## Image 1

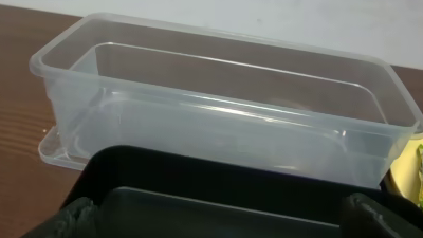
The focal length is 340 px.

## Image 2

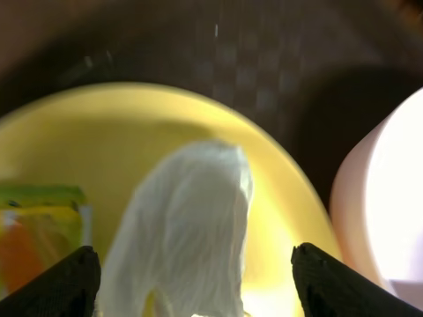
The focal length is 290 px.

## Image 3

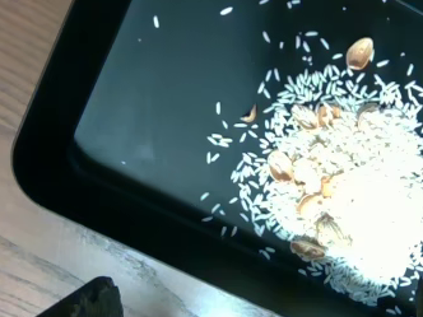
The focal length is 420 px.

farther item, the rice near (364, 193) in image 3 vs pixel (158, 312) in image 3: Pixel (158, 312) in image 3
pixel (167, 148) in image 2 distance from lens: 0.146 m
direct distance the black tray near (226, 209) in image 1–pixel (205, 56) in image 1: 0.179 m
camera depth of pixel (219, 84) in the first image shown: 0.419 m
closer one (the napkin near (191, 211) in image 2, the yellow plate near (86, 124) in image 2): The napkin
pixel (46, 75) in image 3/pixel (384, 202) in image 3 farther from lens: Pixel (384, 202) in image 3
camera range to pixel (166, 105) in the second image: 0.136 m
